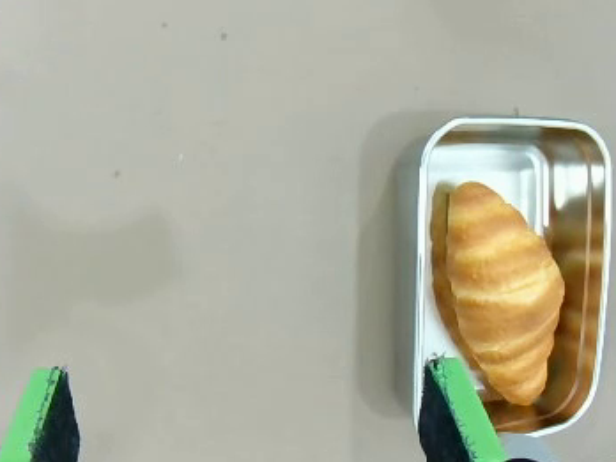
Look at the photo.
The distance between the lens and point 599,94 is 40.9 centimeters.
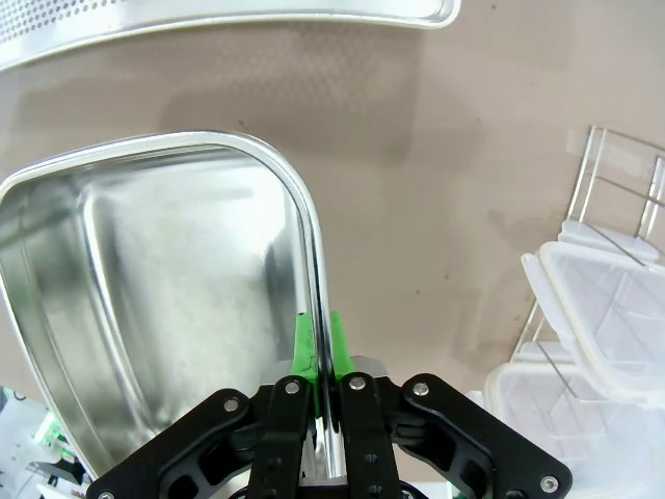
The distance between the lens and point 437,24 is 21.8 centimeters.
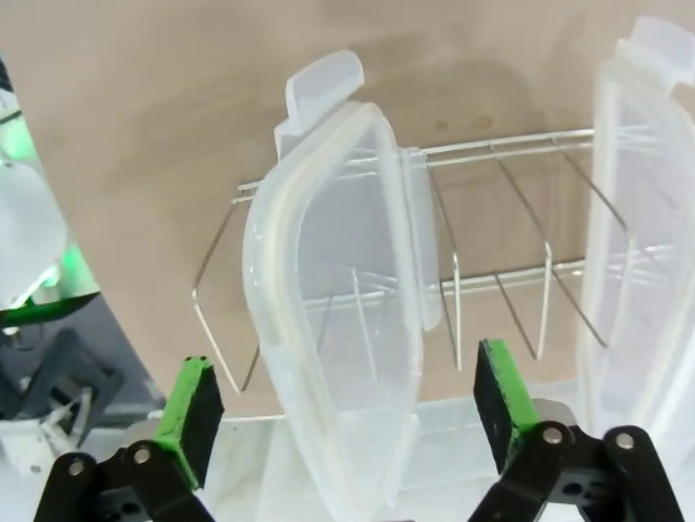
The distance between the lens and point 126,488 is 8.5 centimeters.
